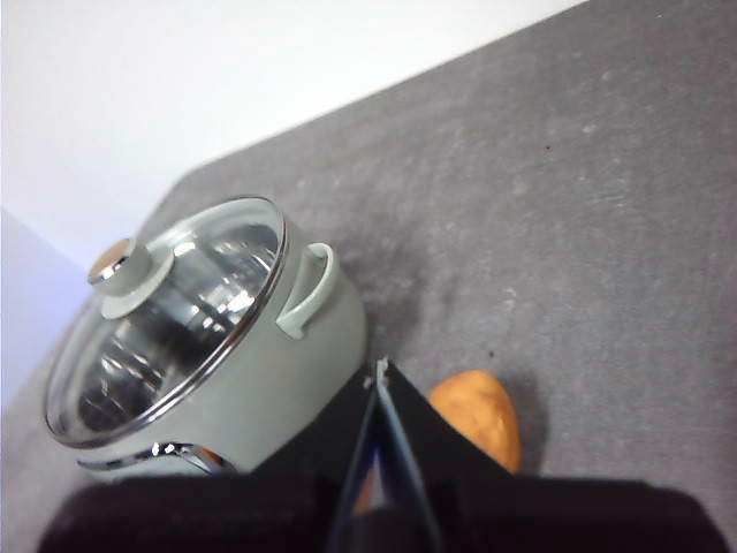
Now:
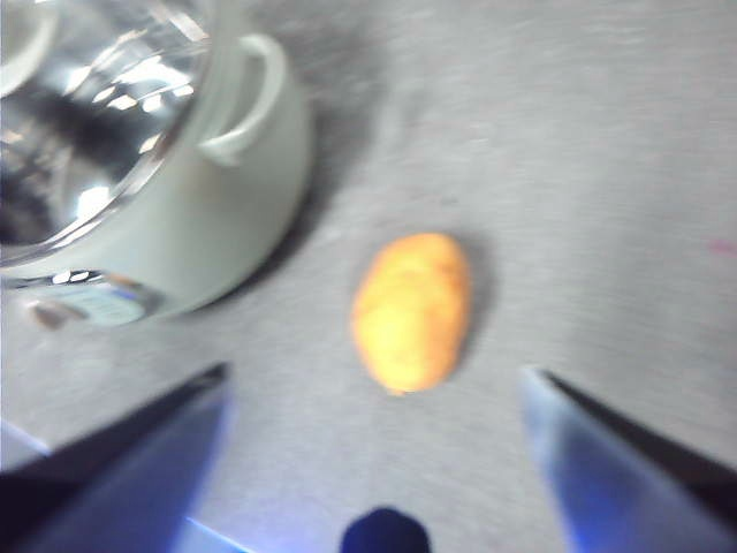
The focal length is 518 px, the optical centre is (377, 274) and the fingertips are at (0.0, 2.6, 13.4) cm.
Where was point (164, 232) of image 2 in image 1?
[241, 399]
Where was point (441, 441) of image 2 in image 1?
out of view
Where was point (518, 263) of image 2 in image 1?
[560, 394]
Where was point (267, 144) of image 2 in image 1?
[328, 320]
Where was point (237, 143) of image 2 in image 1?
[302, 315]
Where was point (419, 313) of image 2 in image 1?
[469, 436]
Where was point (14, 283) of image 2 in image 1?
[108, 465]
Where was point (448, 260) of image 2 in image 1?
[487, 389]
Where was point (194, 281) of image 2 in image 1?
[264, 451]
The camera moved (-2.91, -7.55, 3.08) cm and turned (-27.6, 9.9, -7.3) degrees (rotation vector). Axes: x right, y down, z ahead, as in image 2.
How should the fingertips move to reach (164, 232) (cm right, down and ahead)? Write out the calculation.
Match in image 1: (241, 399)
Lens distortion: small
Without the rotation = (241, 399) rotated by (27.6, -9.9, 7.3) degrees = (137, 118)
Disparity in y = 118 - 232 = -114 px
Pixels from centre = 118 - 274 = -156 px
Depth = (focal length · move down - pixels from centre · move ahead) / disparity = (518 · (-7.55) - (-156) · 3.08) / (-114) = (-3910.9 - (-480.48)) / (-114) = -3430.42 / (-114) = 30.1 cm
Right of the camera = (x - centre x) · depth / focal length = (164 - 377) · 30.1 / 518 = -12.4 cm
Down from the camera = (y - centre y) · depth / focal length = (232 - 274) · 30.1 / 518 = -2.4 cm
Offset = (right, down, depth) - fingertips = (-12.4, -2.4, 30.1) - (0.0, 2.6, 13.4) = (-12.4, -5.0, 16.7) cm
Between the fingers? no
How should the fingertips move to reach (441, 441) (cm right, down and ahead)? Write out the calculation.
Match in image 1: out of view, so can't triangulate
Estimated depth ≈ 31.1 cm
Right of the camera = (x - centre x) · depth / focal length = (441 - 377) · 31.1 / 518 = 3.8 cm
Down from the camera = (y - centre y) · depth / focal length = (441 - 274) · 31.1 / 518 = 10.0 cm
Offset = (right, down, depth) - fingertips = (3.8, 10.0, 31.1) - (0.0, 2.6, 13.4) = (3.8, 7.4, 17.7) cm
Between the fingers? no
